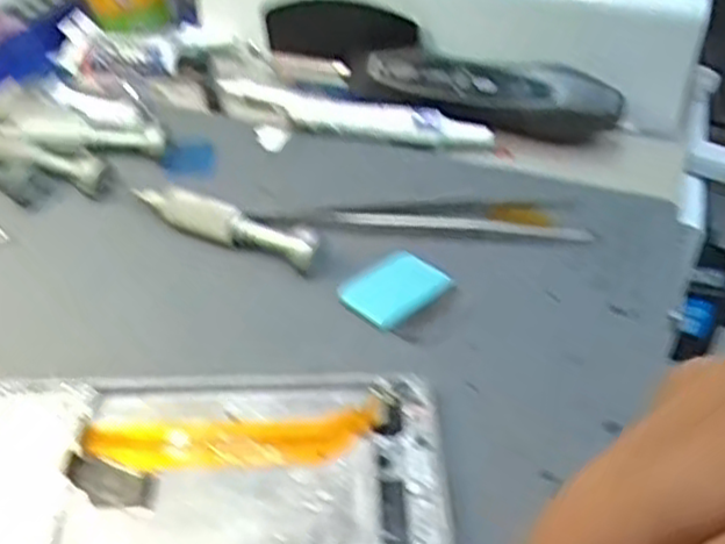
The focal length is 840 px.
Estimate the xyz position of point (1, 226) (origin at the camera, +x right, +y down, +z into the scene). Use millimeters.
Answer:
(-155, -20, 364)

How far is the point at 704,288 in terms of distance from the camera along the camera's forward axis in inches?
53.78

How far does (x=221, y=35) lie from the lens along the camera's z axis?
0.515 metres

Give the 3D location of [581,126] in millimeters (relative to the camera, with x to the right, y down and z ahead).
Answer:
(110, -73, 418)

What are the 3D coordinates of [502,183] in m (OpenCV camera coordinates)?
(0.069, -0.044, 0.409)

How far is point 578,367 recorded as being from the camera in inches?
11.95

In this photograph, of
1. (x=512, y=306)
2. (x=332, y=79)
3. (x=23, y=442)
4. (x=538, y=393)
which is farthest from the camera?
(x=332, y=79)

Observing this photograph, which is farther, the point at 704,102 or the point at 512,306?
the point at 704,102

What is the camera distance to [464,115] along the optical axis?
16.89 inches

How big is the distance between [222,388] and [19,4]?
1.135 feet

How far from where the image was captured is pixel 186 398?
0.277 m

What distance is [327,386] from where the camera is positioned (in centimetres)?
28.2

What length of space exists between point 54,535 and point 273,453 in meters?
0.066

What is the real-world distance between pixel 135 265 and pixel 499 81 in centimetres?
20.0

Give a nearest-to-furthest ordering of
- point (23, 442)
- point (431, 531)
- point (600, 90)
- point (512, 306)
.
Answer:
point (431, 531) → point (23, 442) → point (512, 306) → point (600, 90)

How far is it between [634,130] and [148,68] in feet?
0.907

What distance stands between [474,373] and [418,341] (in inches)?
0.94

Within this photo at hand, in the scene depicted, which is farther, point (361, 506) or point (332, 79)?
point (332, 79)

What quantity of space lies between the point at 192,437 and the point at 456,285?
0.120 m

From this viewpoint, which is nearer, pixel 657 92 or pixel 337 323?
pixel 337 323

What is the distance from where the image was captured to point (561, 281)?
335mm

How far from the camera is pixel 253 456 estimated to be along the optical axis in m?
0.262

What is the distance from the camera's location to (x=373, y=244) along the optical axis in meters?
0.349
